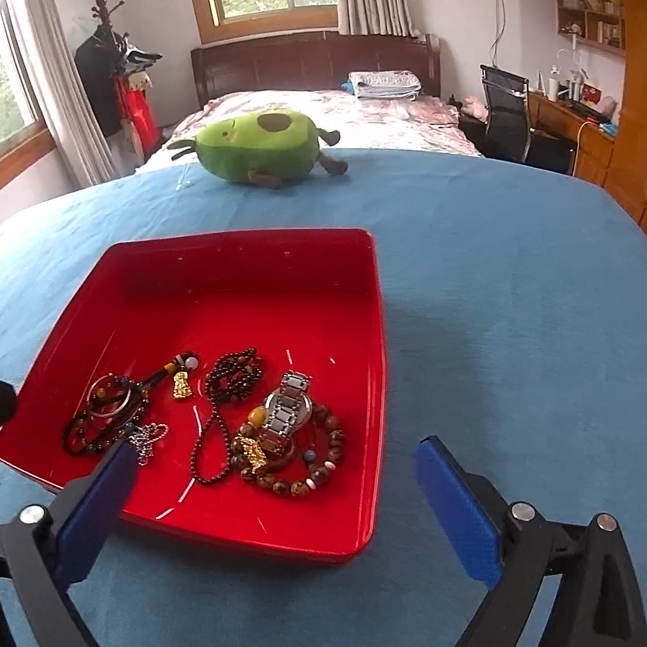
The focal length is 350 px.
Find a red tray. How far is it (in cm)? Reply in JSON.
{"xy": [293, 294], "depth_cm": 31.6}
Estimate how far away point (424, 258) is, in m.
0.33
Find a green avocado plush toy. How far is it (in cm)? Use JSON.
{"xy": [275, 147], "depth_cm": 41.6}
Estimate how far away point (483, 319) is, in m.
0.27
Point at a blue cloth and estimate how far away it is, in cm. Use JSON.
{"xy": [544, 340], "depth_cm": 24.2}
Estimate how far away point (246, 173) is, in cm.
44.9
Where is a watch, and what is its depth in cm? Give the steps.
Location: (290, 406)
Endpoints: (260, 446), (310, 378)
Size in pixels = sqrt((310 - 260)^2 + (446 - 378)^2) = 84 px
Physical size: about 5.5 cm
Distance = focal length * physical size / size in pixels = 350 * 5.5 / 84 = 22.9 cm
